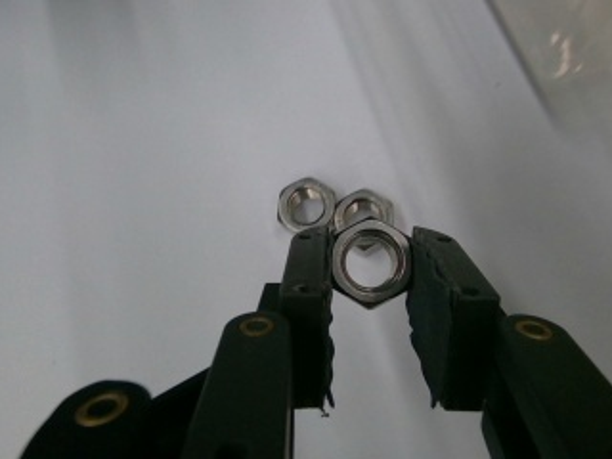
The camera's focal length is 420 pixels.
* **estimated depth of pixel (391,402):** 145 millimeters
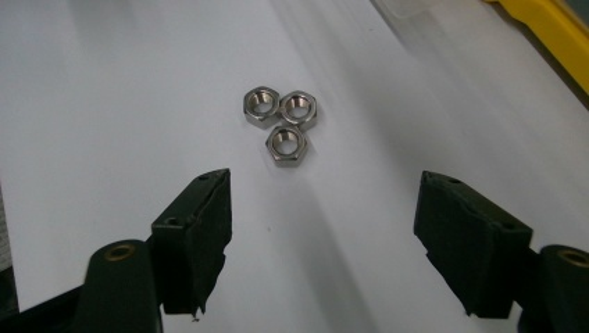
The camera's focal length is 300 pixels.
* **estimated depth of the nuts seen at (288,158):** 171 millimeters
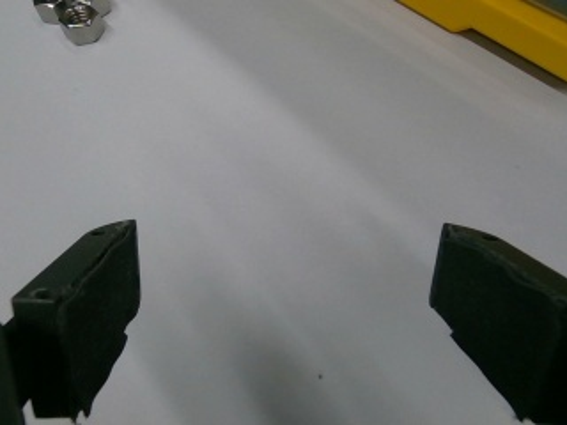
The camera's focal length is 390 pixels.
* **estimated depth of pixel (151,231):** 162 millimeters
